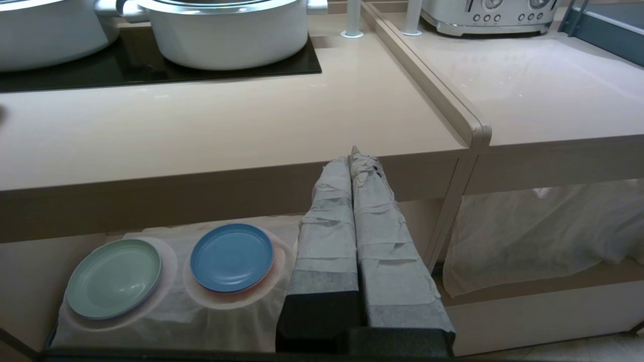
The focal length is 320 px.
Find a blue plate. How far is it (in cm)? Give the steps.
Pixel: (231, 257)
Edges: (194, 276), (269, 239)
Size in the image = √((269 - 194)² + (276 - 239)²) = 84 px
Physical size ≈ 18.8 cm
Distance = focal length · physical size / size in the image = 320 · 18.8 / 84 = 71.6 cm
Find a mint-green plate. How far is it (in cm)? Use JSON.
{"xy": [114, 278], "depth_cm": 73.9}
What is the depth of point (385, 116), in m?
0.49
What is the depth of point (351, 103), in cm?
52.0
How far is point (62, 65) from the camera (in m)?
0.64
